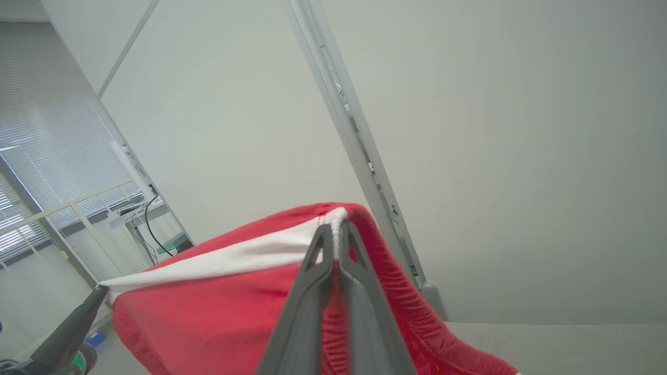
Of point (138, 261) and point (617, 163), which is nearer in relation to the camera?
point (617, 163)

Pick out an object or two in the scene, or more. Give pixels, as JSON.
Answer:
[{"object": "shorts", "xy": [219, 307]}]

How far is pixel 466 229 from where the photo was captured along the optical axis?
58.1cm

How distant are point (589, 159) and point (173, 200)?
129.9cm

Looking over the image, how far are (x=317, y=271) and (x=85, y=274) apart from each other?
2.665 m

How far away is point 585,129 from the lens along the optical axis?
41.1cm

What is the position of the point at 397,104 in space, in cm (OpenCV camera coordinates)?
(13.5, -21.7, 53.6)

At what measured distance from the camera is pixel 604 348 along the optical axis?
309mm

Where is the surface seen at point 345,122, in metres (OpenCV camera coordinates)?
(0.028, -0.203, 0.605)

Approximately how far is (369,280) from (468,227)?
1.914 feet

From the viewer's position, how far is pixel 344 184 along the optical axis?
672 millimetres

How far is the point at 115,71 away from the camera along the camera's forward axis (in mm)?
862

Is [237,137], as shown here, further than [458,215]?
Yes

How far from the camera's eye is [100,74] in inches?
34.97

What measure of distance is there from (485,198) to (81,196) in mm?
2586

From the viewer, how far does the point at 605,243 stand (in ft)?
1.520

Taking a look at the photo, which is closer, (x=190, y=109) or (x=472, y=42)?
(x=472, y=42)

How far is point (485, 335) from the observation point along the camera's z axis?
1.301 feet
